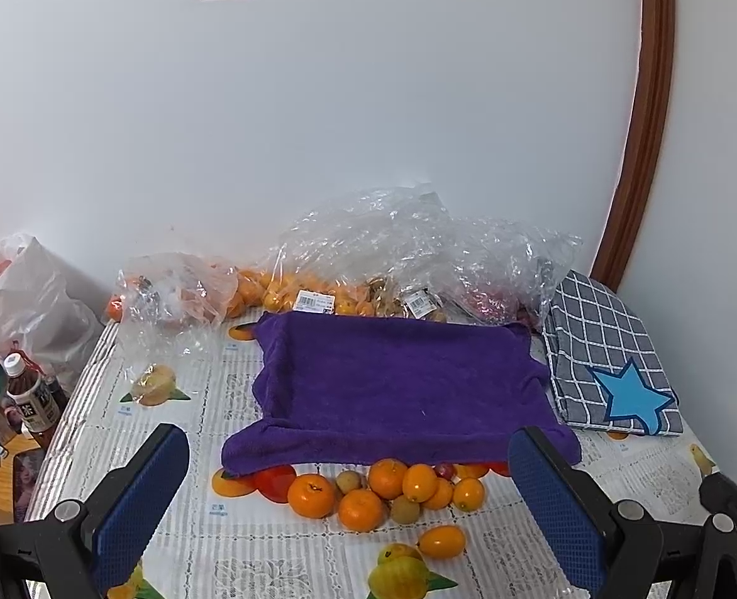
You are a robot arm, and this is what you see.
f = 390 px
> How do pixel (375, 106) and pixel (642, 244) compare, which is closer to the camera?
pixel (375, 106)
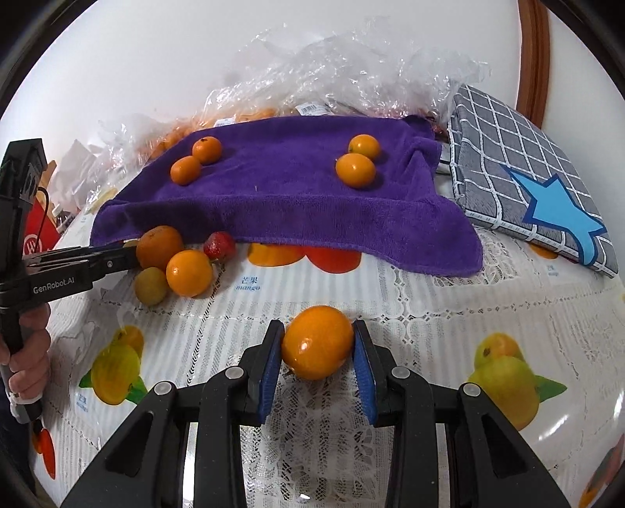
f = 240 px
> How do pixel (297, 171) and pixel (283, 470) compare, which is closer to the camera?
pixel (283, 470)
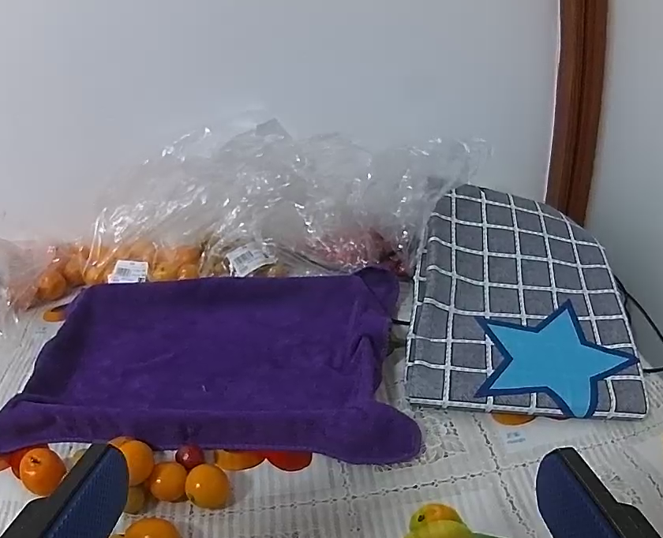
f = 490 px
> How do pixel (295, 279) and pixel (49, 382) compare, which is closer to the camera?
pixel (49, 382)
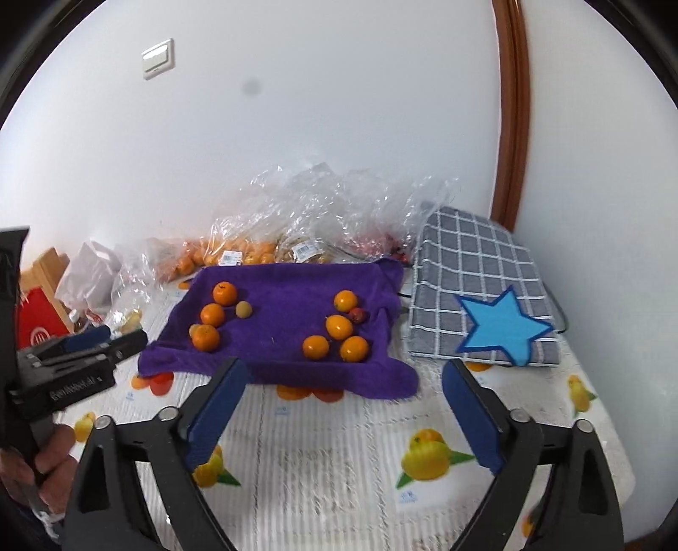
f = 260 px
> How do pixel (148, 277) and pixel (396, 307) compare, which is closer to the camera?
pixel (396, 307)
